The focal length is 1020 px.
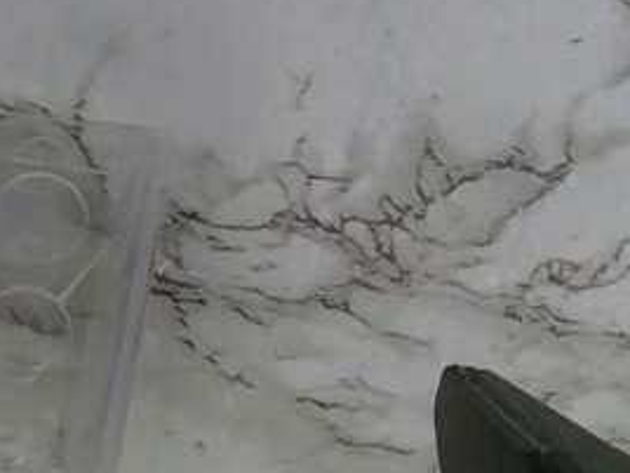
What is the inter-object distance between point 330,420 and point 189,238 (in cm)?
5.1

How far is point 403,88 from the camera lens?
0.631 ft

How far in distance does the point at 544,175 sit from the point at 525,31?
0.095 feet

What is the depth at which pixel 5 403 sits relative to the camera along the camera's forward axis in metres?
0.197

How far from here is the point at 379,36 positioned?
188 mm

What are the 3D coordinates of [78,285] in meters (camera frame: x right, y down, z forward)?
(-0.046, 0.010, 0.192)

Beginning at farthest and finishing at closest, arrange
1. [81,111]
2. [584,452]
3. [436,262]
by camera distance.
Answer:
1. [436,262]
2. [81,111]
3. [584,452]

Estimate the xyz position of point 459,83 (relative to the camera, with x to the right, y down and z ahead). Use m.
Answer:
(0.026, -0.028, 0.195)

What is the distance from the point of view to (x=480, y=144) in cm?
20.0

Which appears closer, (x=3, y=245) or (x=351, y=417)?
(x=3, y=245)

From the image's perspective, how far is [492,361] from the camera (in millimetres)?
218

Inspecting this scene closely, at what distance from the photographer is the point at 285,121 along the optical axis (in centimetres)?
19.0

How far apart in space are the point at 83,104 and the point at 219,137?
26 mm

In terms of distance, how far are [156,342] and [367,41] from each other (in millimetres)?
71

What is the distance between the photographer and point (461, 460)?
0.455 ft

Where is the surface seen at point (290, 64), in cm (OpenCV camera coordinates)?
(-0.5, -3.1, 18.6)

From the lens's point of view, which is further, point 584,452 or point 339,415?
point 339,415

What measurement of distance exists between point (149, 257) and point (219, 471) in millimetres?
51

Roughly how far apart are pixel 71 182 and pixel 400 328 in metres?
0.073

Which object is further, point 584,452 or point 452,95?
point 452,95

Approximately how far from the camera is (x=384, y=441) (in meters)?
0.220

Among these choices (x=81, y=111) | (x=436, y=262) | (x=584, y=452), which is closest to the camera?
(x=584, y=452)

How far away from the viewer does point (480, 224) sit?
0.206 metres
